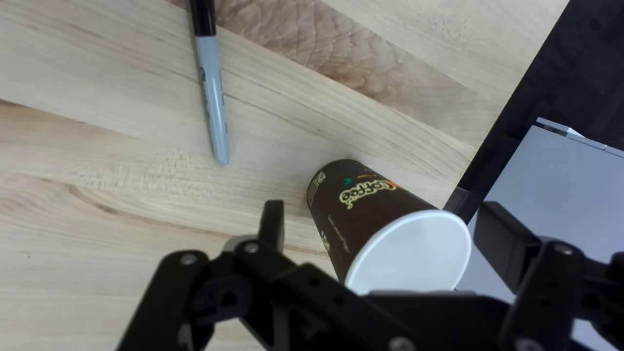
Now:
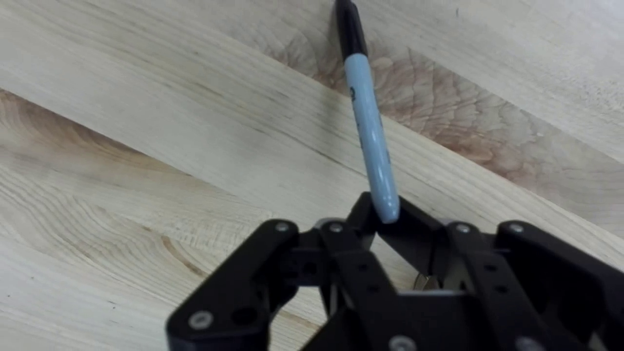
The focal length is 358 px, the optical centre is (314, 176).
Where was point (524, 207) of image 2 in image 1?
[387, 121]
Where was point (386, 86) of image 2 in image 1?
[273, 22]
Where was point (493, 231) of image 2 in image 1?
[365, 142]
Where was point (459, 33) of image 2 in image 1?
out of view
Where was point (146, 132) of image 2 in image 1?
[19, 82]
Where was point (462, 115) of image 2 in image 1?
[340, 47]
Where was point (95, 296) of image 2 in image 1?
[4, 250]
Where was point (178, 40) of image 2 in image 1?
out of view
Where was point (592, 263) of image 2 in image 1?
on the gripper
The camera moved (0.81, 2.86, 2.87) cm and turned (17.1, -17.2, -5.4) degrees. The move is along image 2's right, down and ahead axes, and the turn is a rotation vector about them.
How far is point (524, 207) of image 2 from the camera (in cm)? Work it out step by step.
Match in image 1: (387, 121)
Lens distortion: small
Without the rotation = (387, 121) rotated by (-17.1, 17.2, 5.4) degrees = (511, 243)
Shift in y = 243 - 207 = 36 px
Pixels from centre = 243 - 176 = 67 px
Depth = (focal length × move down - pixels from centre × move ahead) / shift = (358 × 2.86 - 67 × 2.87) / 36 = (1023.88 - 192.29) / 36 = 831.59 / 36 = 23.1 cm
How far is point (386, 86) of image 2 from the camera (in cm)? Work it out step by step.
Match in image 1: (273, 22)
Lens distortion: small
Without the rotation = (273, 22) rotated by (-17.1, 17.2, 5.4) degrees = (390, 138)
Shift in y = 138 - 86 = 52 px
Pixels from centre = 138 - 176 = -38 px
Depth = (focal length × move down - pixels from centre × move ahead) / shift = (358 × 2.86 - (-38) × 2.87) / 52 = (1023.88 - (-109.06)) / 52 = 1132.94 / 52 = 21.8 cm
